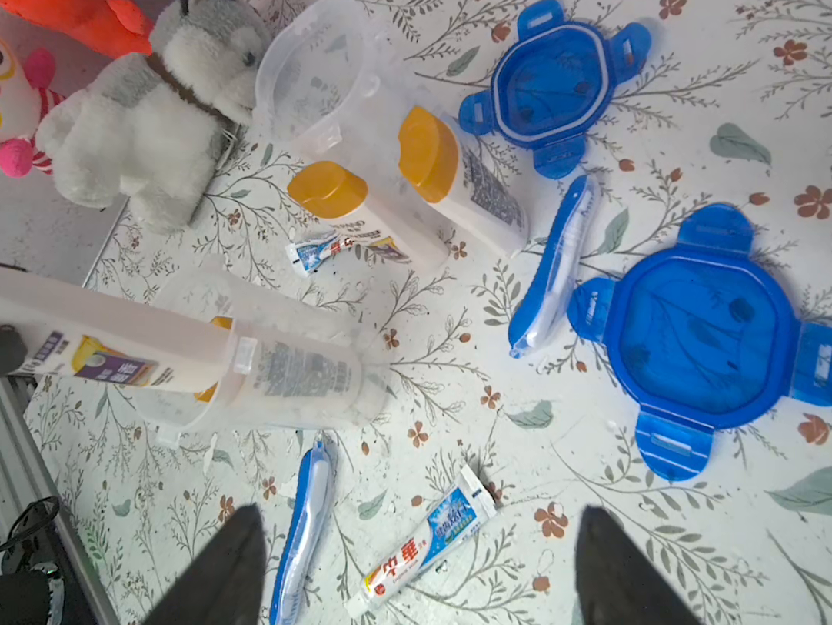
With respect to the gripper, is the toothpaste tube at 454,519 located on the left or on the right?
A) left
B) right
B
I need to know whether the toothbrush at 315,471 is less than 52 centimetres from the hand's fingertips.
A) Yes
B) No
A
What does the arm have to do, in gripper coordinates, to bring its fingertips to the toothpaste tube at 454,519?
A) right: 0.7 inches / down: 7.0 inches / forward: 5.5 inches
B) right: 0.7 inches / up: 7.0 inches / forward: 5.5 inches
A
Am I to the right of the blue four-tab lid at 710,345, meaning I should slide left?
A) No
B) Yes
A
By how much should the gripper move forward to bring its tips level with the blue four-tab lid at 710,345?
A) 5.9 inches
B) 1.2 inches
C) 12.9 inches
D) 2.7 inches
A
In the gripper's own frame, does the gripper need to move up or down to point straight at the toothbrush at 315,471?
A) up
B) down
B
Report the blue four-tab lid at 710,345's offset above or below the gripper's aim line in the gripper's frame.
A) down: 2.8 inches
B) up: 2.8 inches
A
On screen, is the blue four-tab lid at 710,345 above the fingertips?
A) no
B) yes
B
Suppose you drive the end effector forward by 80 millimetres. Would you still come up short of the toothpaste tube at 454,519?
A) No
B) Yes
B
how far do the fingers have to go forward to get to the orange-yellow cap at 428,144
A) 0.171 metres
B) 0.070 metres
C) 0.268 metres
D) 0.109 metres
A
